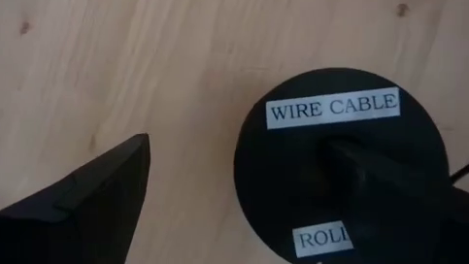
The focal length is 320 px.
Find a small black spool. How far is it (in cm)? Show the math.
Pixel: (307, 187)
Opposite edges: (234, 168), (447, 165)
Apparent size = √((447 − 234)² + (168 − 165)²) = 213 px
True size ≈ 7.2 cm
Depth = focal length × true size ÷ apparent size = 320 × 7.2 ÷ 213 = 10.8 cm
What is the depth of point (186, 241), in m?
0.138
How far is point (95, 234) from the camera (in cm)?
6.6
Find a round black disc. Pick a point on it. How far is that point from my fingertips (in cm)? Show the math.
Where the fingertips would meet: at (238, 148), depth ≈ 11.0 cm
Round black disc: at (309, 112), depth ≈ 10.9 cm
Ahead = object depth − fingertip depth = 10.9 − 11.0 = -0.1 cm
Right of the fingertips ≈ 2.5 cm
Down from the fingertips ≈ -1.3 cm
Straight-line distance = √(ahead² + right² + down²) = √((-0.1)² + 2.5² + (-1.3)²) = 2.8 cm
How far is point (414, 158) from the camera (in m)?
0.105
